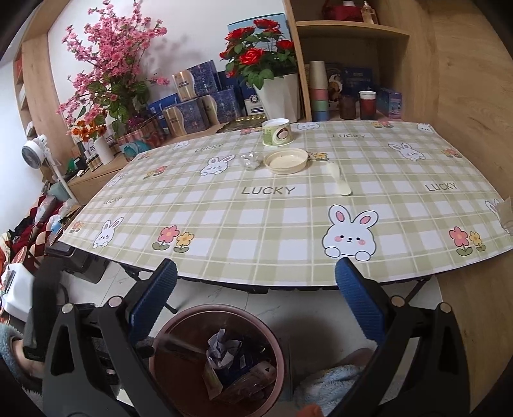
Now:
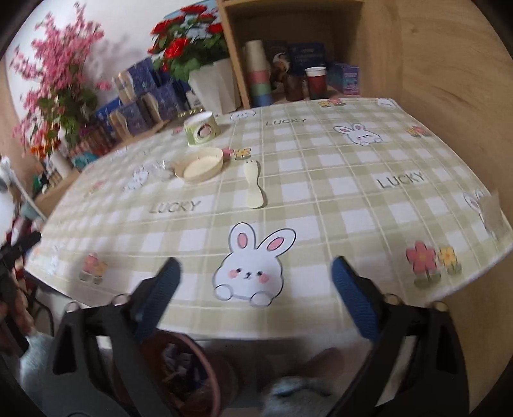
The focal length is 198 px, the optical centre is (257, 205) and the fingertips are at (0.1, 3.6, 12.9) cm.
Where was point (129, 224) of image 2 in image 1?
[217, 202]
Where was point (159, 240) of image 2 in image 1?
[260, 215]
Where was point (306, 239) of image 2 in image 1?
[385, 218]
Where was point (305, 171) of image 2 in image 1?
[374, 174]
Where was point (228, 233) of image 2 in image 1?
[327, 211]
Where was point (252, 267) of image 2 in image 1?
[351, 234]
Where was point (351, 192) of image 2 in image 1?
[409, 191]
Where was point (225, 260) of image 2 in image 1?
[329, 229]
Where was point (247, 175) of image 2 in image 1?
[332, 172]
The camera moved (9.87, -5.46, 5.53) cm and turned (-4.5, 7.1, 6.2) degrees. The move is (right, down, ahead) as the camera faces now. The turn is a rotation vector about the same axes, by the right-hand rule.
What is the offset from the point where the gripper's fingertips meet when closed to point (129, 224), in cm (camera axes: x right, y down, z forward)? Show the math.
Same point in image 1: (217, 202)
Lens distortion: too large to triangulate
Depth by eye ≈ 27.6 cm
Right of the camera ≈ -21.1 cm
Down from the camera ≈ 3.1 cm
From the fingertips = (right, down, depth) − fingertips = (-21.1, 3.1, 27.6) − (0.1, 3.6, 12.9) = (-21.2, -0.5, 14.7) cm
Between the fingers? no
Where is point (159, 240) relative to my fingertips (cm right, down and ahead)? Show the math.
Same point in image 1: (260, 215)
Lens distortion: too large to triangulate
Depth by eye ≈ 23.9 cm
Right of the camera ≈ -13.1 cm
Down from the camera ≈ 4.7 cm
From the fingertips = (right, down, depth) − fingertips = (-13.1, 4.7, 23.9) − (0.1, 3.6, 12.9) = (-13.2, 1.1, 11.0) cm
Between the fingers? no
